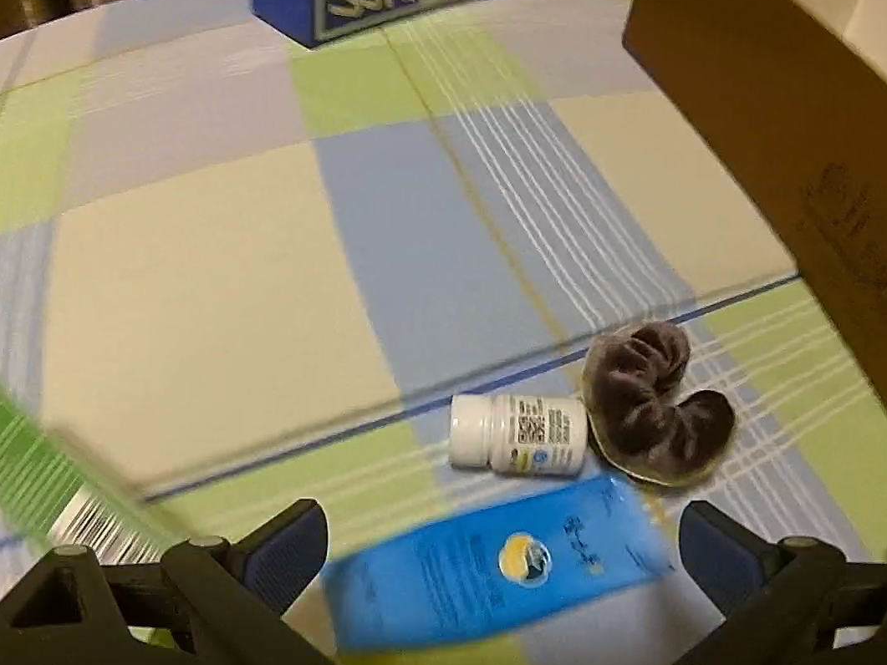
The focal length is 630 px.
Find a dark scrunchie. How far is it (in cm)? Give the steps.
Position in the image: (655, 404)
Endpoints: (603, 335), (699, 480)
Size in the image = sqrt((699 - 603)^2 + (480 - 335)^2) = 174 px
Physical size ≈ 6.3 cm
Distance from the camera = focal length * physical size / size in the image = 630 * 6.3 / 174 = 22.8 cm
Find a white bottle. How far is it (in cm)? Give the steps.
Position in the image: (518, 434)
Endpoints: (448, 433), (588, 438)
Size in the image = sqrt((588 - 448)^2 + (438 - 433)^2) = 140 px
Physical size ≈ 4.8 cm
Distance from the camera = focal length * physical size / size in the image = 630 * 4.8 / 140 = 21.6 cm
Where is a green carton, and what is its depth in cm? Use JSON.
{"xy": [32, 475], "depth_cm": 13.8}
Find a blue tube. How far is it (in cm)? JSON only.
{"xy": [496, 576], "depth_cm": 19.6}
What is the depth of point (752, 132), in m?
0.326
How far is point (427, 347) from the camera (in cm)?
25.2
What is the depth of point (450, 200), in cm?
30.4
